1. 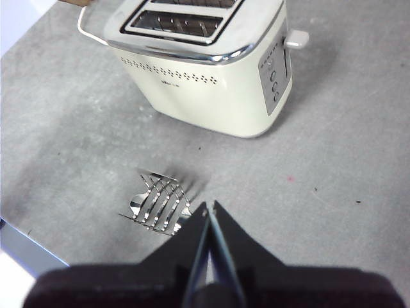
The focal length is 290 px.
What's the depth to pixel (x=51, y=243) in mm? Approximately 474 mm.
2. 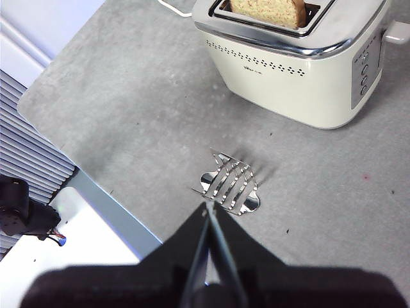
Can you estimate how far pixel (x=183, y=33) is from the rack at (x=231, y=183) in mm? Approximately 423 mm.
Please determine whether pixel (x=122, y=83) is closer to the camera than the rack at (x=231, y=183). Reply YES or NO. NO.
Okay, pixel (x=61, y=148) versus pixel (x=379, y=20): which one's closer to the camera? Pixel (x=379, y=20).
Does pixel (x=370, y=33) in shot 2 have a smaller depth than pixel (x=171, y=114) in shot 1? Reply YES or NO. YES.
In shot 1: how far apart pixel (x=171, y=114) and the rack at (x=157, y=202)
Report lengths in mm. Approximately 155 mm.
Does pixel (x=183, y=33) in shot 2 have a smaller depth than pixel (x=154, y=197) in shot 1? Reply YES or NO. NO.
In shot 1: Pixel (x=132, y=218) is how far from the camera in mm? Approximately 454 mm.
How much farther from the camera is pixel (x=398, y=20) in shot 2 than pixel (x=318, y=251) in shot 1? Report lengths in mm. 135 mm.
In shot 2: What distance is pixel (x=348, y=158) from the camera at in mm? Approximately 422 mm.
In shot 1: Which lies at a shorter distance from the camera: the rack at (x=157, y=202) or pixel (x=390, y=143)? Pixel (x=390, y=143).
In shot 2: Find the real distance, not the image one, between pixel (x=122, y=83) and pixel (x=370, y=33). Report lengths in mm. Approximately 556 mm.
